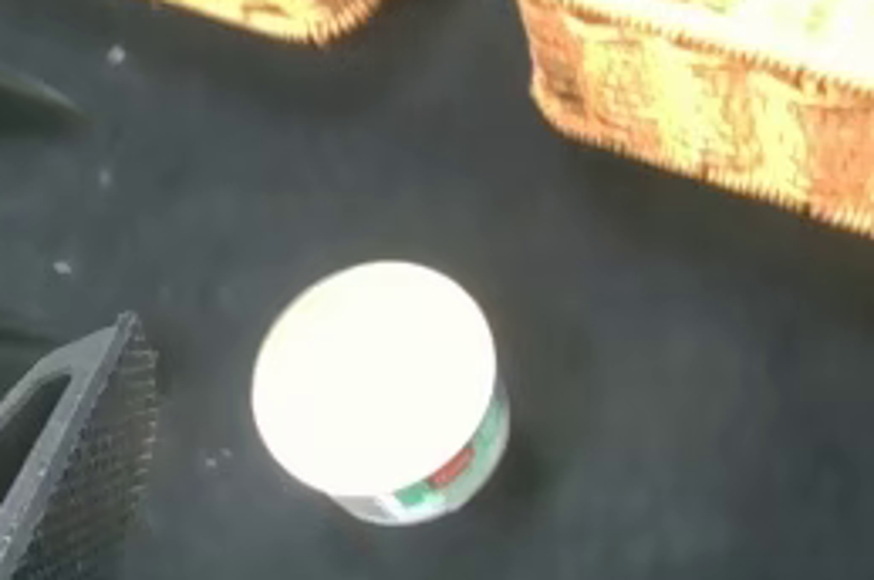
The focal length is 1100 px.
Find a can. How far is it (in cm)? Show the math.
Position in the image: (372, 392)
Endpoints: (353, 268), (401, 524)
Size in pixels = √((401 - 353)² + (524 - 268)²) = 260 px
Physical size ≈ 7.2 cm
Depth = focal length · physical size / size in pixels = 1100 · 7.2 / 260 = 30.5 cm
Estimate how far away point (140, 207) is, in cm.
38.6
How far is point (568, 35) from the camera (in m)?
0.31
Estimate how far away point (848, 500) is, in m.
0.28
